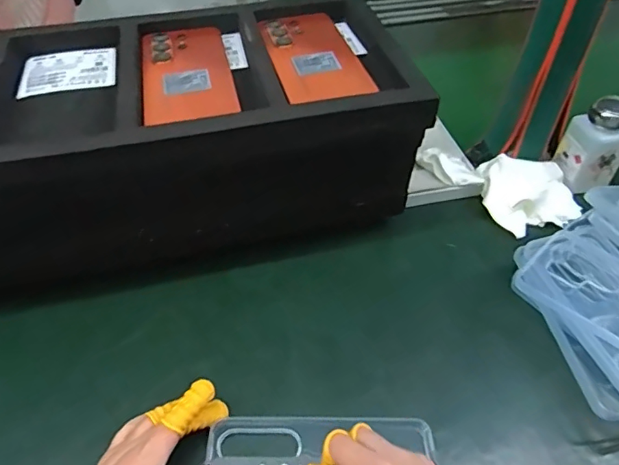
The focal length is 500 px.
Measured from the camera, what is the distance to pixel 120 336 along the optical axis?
462 millimetres

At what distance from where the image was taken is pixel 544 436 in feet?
1.27

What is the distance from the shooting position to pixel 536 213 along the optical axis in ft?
1.80

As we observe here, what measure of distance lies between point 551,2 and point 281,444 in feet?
1.54

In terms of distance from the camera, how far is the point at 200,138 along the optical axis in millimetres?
372

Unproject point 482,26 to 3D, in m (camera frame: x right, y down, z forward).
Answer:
(0.311, -0.369, 0.900)

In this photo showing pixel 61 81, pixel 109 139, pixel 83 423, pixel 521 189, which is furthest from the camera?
pixel 521 189

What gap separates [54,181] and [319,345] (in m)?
0.26

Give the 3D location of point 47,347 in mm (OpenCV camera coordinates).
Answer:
(-238, 105, 454)

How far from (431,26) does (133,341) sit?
2.570ft

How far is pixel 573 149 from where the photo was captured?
563 mm

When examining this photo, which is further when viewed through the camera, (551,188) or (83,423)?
(551,188)

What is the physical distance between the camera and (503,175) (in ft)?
1.85

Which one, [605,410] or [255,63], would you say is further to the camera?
[255,63]

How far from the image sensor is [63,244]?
0.45m

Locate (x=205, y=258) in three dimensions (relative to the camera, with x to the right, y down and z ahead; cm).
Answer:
(-10.5, 2.6, 50.3)

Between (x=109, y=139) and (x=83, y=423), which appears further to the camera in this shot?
(x=83, y=423)

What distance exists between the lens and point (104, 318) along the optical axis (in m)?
0.47

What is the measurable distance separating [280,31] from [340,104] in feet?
0.52

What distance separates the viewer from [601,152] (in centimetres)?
53.7

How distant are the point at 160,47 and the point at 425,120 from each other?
0.861 feet

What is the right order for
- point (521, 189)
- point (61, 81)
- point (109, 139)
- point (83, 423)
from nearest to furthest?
point (109, 139), point (83, 423), point (61, 81), point (521, 189)

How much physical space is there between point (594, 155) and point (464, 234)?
16.3cm
